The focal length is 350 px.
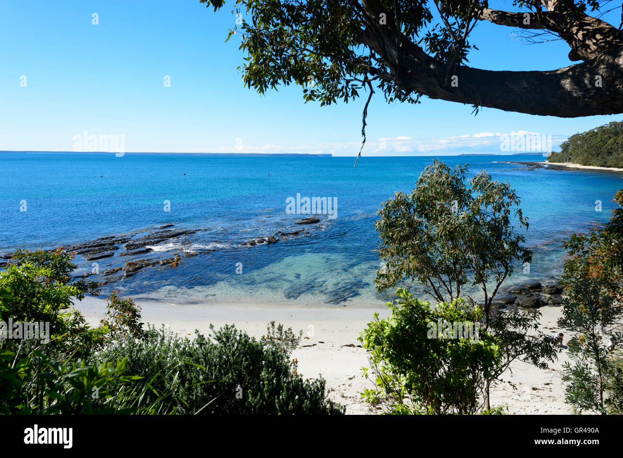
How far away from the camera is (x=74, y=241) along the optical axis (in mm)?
36375

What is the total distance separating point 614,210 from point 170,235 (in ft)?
126

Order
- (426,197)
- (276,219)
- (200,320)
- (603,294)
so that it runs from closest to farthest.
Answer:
(603,294) < (426,197) < (200,320) < (276,219)

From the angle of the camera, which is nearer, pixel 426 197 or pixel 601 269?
pixel 601 269

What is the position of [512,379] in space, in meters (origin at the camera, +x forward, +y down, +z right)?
(12.24, 5.21, 6.97)

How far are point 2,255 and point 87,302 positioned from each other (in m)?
14.5

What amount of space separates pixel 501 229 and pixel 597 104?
21.1 ft

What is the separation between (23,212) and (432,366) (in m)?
66.8

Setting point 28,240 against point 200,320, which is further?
point 28,240

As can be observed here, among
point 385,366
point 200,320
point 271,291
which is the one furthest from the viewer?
point 271,291

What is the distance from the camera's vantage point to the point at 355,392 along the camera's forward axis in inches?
447

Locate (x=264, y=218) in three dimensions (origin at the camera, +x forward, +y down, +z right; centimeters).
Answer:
(5000, -150, -663)

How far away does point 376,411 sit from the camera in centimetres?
958

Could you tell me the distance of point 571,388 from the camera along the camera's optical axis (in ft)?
25.0

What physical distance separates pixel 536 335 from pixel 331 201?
5359 cm

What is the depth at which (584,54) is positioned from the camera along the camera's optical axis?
404 centimetres

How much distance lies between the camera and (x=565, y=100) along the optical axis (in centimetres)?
372

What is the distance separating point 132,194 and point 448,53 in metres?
83.6

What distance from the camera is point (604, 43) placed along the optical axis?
151 inches

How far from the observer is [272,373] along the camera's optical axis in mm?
5551

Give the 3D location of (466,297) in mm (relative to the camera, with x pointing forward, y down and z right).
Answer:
(20359, 3962, 8936)

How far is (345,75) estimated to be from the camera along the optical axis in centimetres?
669

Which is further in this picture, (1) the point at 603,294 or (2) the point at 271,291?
(2) the point at 271,291
